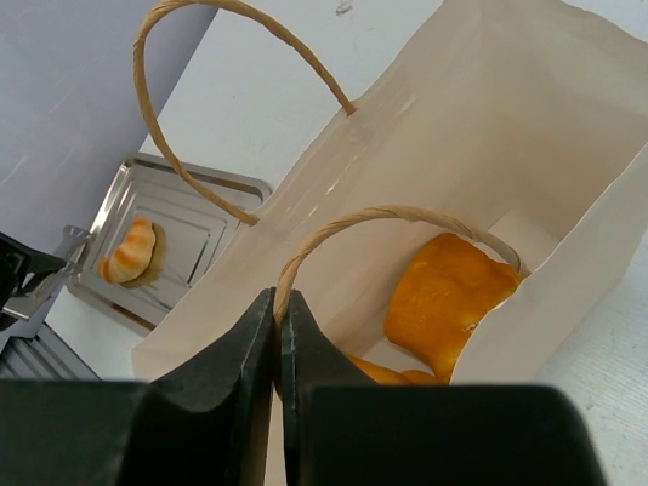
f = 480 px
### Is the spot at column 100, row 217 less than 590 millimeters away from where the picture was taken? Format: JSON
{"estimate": false}

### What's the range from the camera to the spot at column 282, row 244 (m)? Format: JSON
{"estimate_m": 0.253}

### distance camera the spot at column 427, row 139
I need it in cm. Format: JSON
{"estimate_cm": 28.9}

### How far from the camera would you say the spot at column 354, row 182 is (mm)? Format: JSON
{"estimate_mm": 259}

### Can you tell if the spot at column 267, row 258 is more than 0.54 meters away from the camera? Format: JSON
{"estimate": false}

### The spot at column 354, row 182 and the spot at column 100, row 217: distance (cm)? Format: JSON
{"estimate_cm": 65.7}

